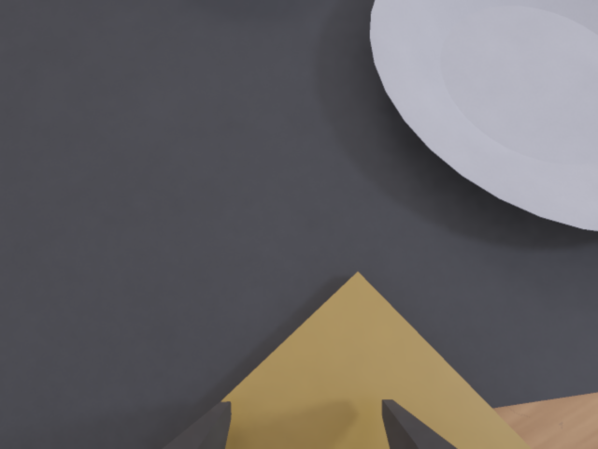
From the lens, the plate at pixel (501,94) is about 15.8 cm away.
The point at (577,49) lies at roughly 17.2 cm from the camera.
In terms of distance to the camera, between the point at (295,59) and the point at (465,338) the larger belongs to the point at (295,59).
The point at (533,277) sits 13.2 cm from the camera.
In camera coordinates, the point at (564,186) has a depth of 13.4 cm.
